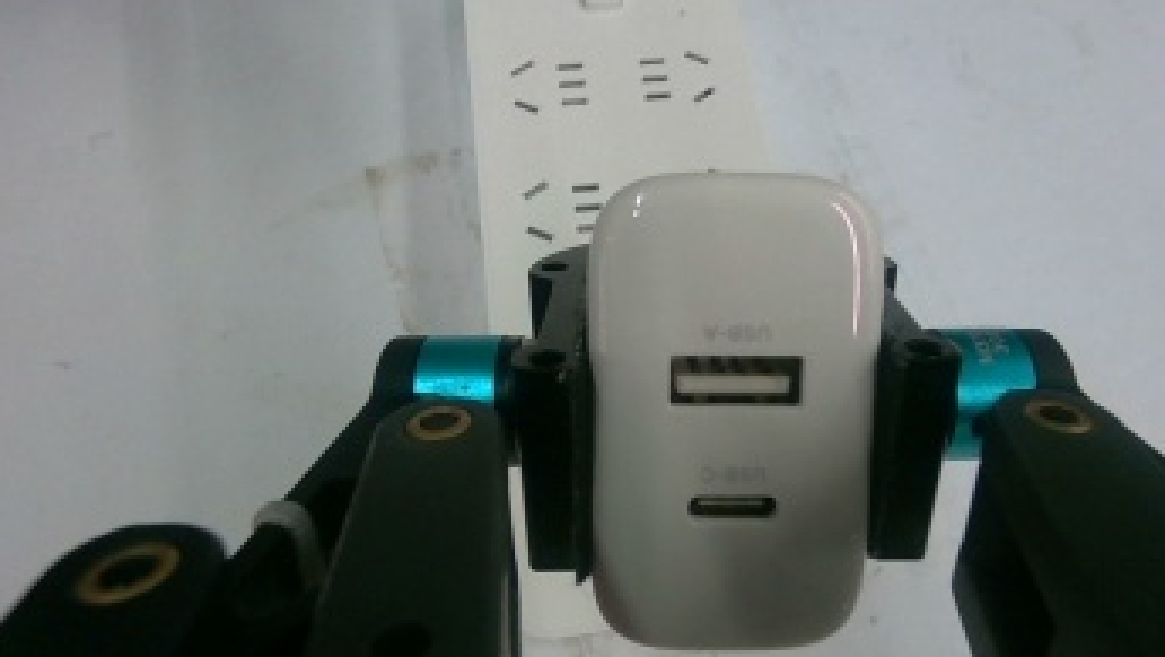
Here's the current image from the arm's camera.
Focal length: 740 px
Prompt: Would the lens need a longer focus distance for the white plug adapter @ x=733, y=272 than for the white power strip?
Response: no

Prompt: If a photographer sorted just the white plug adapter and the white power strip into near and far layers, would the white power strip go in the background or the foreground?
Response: the background

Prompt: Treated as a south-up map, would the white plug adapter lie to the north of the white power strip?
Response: yes

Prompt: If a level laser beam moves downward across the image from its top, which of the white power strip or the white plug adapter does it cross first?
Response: the white power strip

